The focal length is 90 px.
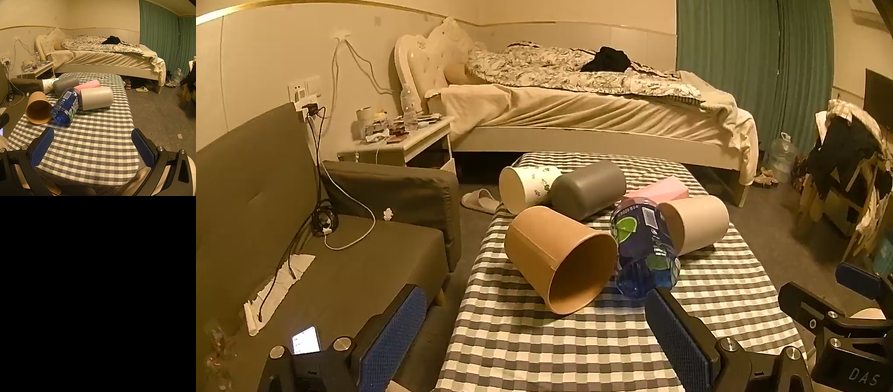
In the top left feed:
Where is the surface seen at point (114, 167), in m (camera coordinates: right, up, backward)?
(0.038, -0.150, -0.159)

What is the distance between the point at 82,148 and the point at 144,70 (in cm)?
135.5

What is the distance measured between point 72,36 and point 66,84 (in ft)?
9.049

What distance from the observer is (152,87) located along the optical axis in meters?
1.552

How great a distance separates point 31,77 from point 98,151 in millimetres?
1093

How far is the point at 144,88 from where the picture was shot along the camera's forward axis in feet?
4.719

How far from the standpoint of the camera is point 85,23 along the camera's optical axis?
2054mm

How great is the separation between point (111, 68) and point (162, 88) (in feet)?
3.957

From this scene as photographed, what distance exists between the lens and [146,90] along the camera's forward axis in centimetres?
142.5

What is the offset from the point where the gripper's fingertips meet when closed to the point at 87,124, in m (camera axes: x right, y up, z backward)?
(-0.026, -0.035, -0.136)

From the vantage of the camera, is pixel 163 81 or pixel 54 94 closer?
pixel 54 94

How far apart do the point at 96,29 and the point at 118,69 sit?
1840 mm

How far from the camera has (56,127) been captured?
0.807 feet

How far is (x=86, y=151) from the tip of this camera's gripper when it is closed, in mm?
108

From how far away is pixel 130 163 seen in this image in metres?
0.164

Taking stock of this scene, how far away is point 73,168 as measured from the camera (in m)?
0.152

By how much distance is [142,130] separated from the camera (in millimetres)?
816

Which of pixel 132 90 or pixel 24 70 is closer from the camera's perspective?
pixel 24 70

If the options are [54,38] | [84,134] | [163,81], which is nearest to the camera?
[84,134]

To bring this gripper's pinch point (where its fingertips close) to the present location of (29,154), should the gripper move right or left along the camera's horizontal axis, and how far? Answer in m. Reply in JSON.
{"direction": "left", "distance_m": 0.050}

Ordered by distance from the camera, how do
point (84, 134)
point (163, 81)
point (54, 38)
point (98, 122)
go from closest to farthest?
point (84, 134) < point (98, 122) < point (163, 81) < point (54, 38)

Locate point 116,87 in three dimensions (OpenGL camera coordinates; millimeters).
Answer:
(91, 54, -449)

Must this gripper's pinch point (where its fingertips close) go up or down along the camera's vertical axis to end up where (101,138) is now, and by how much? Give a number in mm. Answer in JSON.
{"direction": "down", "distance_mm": 63}

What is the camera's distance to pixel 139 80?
164.8 centimetres

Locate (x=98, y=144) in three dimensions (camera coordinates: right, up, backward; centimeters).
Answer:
(0.2, -11.5, -20.9)

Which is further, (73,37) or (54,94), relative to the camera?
(73,37)

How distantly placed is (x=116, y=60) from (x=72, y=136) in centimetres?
123.1
